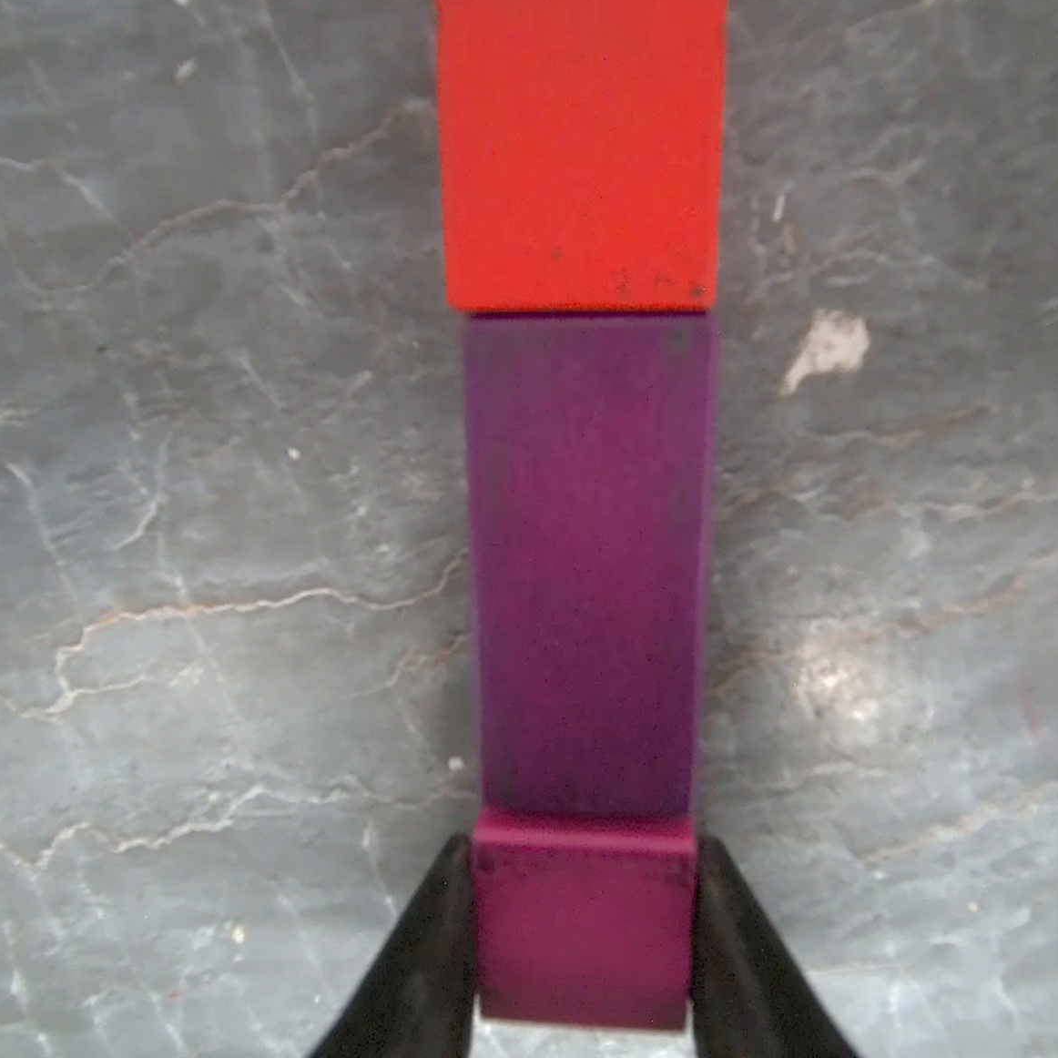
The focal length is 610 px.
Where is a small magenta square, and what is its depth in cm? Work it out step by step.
Pixel: (584, 899)
Endpoints: (477, 912), (691, 927)
Span in the image = sqrt((691 - 477)**2 + (927 - 912)**2) = 215 px
Actual span ~ 2.8 cm
Distance from the camera = focal length * actual span / span in the image = 610 * 2.8 / 215 = 7.9 cm
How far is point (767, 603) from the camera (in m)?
0.09
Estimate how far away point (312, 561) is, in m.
0.09
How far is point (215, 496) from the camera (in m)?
0.09
